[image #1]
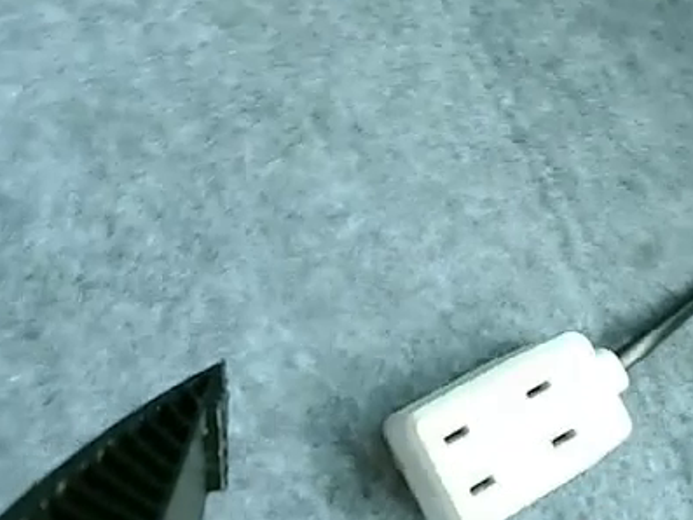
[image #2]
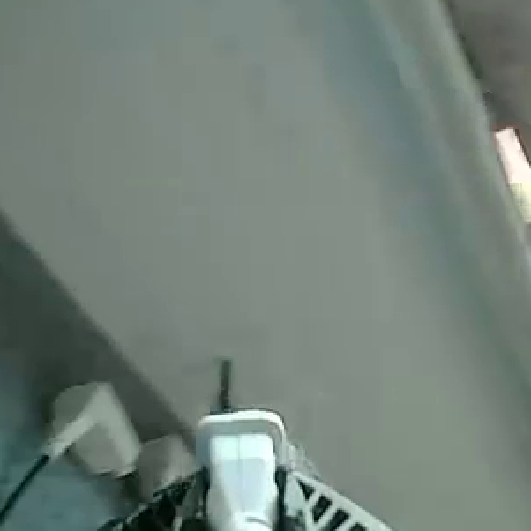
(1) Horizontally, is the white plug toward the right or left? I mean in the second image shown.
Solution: left
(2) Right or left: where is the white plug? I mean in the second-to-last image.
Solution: right
